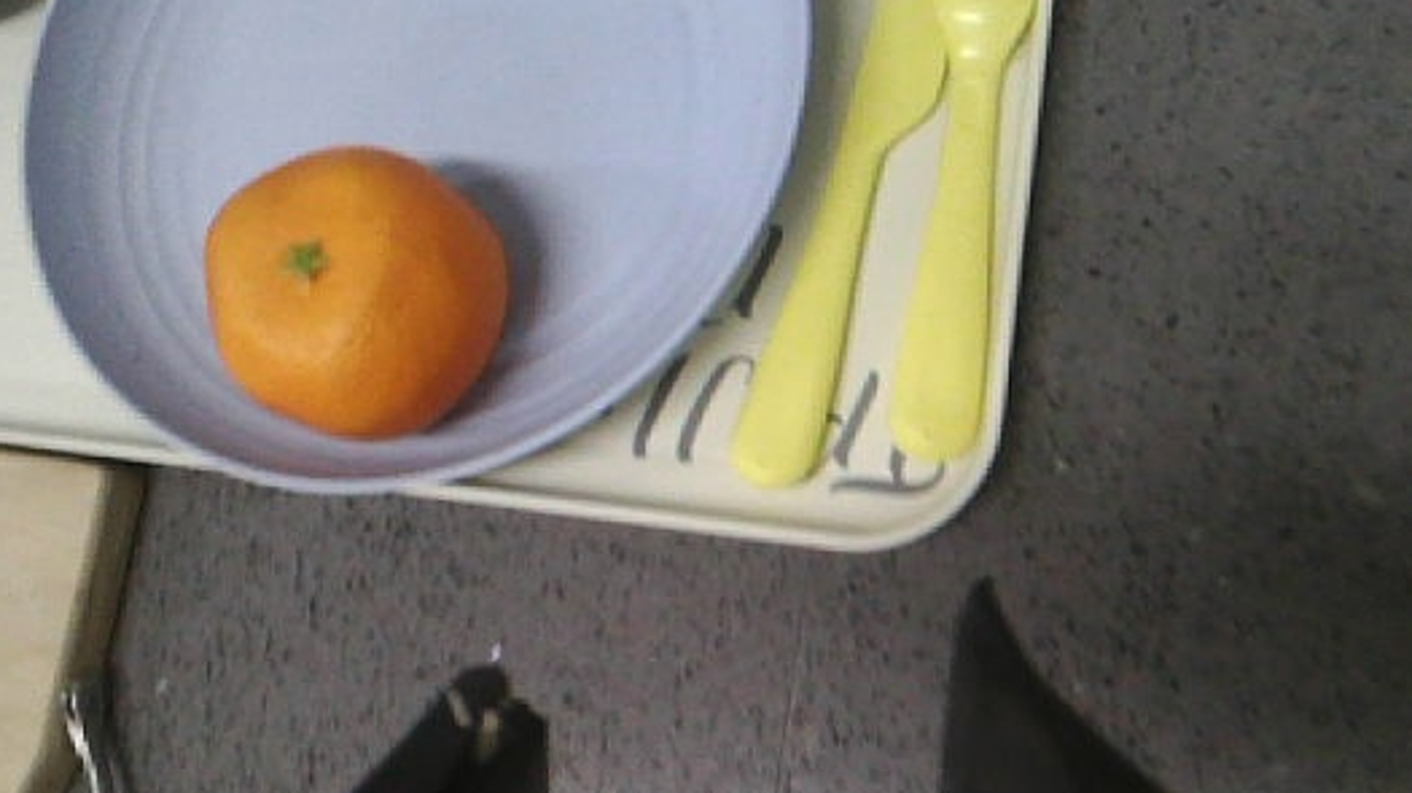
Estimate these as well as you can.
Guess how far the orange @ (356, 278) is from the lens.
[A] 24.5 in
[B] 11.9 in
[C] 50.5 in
B
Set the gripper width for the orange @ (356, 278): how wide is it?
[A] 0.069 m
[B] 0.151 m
A
